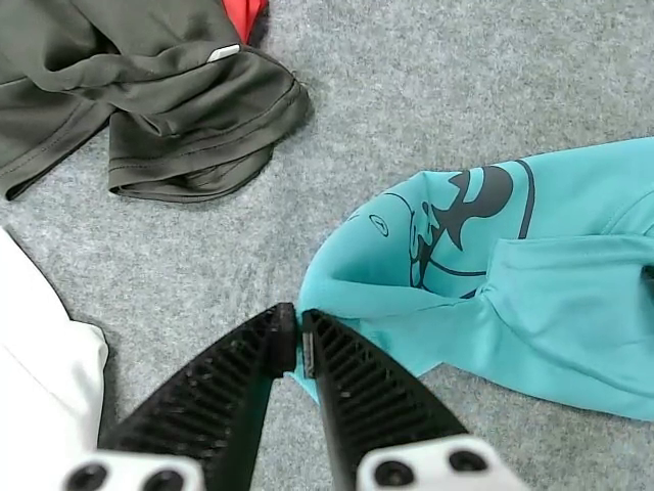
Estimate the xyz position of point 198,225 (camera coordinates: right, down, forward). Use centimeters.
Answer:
(-7.6, -1.0, 30.4)

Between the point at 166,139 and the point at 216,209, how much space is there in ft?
0.172

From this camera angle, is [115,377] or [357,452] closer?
[357,452]

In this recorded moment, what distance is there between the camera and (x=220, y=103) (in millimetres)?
270

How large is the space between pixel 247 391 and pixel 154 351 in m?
0.225

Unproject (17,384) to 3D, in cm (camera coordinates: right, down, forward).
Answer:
(-18.0, 8.7, 28.3)

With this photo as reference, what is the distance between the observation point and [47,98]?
29.7 cm

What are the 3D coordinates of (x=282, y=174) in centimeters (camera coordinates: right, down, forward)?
(-2.1, -4.4, 30.6)

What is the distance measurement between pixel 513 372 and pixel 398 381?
192mm

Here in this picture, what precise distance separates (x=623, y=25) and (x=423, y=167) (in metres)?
0.169

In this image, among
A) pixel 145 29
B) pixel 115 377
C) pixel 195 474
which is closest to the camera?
pixel 195 474

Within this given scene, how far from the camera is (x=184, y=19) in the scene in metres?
0.259

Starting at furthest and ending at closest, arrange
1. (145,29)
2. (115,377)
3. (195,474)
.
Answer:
(115,377)
(145,29)
(195,474)

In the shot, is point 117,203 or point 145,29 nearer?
point 145,29

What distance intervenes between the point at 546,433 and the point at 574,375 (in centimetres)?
5.4

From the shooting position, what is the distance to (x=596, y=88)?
31.0 cm

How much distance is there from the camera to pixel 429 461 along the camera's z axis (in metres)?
0.074

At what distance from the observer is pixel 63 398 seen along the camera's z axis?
0.911 ft

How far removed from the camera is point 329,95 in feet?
1.022

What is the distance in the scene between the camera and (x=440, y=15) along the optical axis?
0.316 m

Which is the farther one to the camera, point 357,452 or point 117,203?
point 117,203

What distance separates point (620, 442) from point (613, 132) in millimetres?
197

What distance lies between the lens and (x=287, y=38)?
12.41 inches
